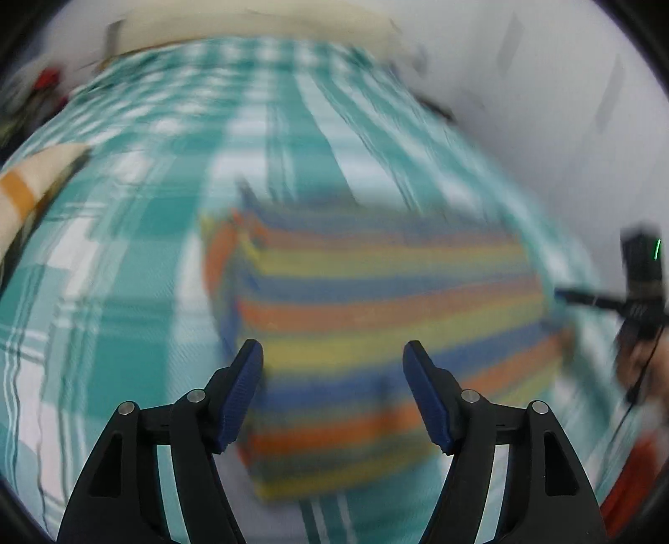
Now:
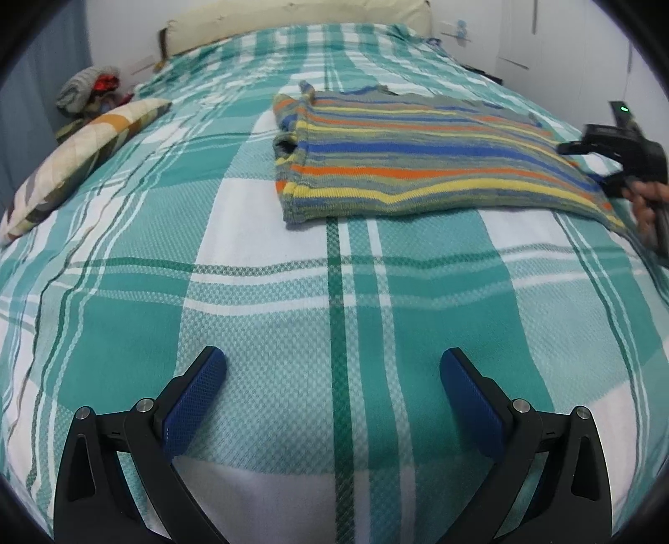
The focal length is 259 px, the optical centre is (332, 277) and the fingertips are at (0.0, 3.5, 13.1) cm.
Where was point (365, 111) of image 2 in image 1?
[324, 254]
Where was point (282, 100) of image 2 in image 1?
[222, 233]
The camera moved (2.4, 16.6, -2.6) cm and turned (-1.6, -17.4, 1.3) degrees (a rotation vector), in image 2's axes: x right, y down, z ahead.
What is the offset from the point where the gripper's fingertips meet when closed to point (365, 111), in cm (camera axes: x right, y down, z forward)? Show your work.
In image 1: (324, 254)
Lens distortion: too large to triangulate
Depth ≈ 24.1 cm
Right of the camera ≈ 3.6 cm
Down from the camera ≈ -18.3 cm
Offset = (right, down, depth) - fingertips = (3.6, -18.3, 24.1) - (0.0, 3.5, 13.1) = (3.6, -21.8, 11.0) cm
Between the fingers? no
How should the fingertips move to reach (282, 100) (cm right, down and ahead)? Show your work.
In image 1: (222, 233)
Lens distortion: too large to triangulate
Depth ≈ 22.9 cm
Right of the camera ≈ -5.4 cm
Down from the camera ≈ -19.2 cm
Offset = (right, down, depth) - fingertips = (-5.4, -19.2, 22.9) - (0.0, 3.5, 13.1) = (-5.4, -22.7, 9.8) cm
Between the fingers? no
